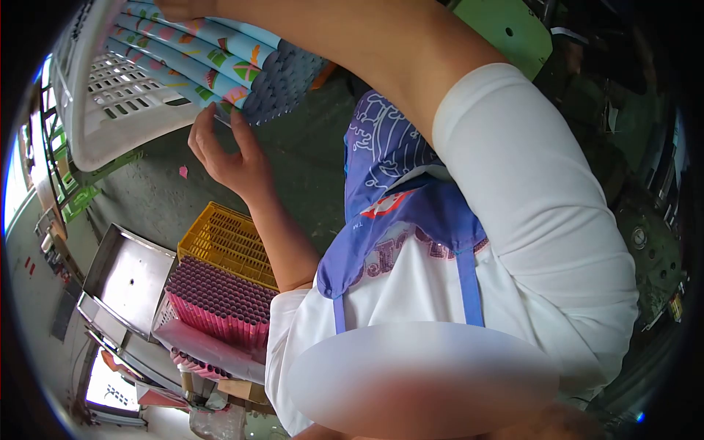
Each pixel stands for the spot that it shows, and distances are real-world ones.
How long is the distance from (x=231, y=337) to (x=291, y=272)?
102.4cm

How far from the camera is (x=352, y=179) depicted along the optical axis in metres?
0.436

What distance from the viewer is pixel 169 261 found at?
1690mm

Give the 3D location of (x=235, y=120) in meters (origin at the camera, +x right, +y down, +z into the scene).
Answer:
(-0.140, -0.123, 0.224)

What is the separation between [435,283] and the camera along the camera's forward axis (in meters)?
0.163

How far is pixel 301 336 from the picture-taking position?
225 millimetres

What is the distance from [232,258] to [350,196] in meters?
0.885

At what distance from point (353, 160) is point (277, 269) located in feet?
0.799

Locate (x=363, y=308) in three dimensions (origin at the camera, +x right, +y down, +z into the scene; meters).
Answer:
(0.010, 0.082, 0.206)

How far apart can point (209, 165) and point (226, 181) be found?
0.030 meters

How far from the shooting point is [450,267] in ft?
0.554

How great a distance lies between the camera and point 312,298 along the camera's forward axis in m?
0.245

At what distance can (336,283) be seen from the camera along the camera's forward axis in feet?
0.758

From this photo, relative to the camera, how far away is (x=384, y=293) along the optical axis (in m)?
0.187

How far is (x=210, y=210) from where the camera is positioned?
118.9cm

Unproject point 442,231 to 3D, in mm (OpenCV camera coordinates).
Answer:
(74, 7, 176)
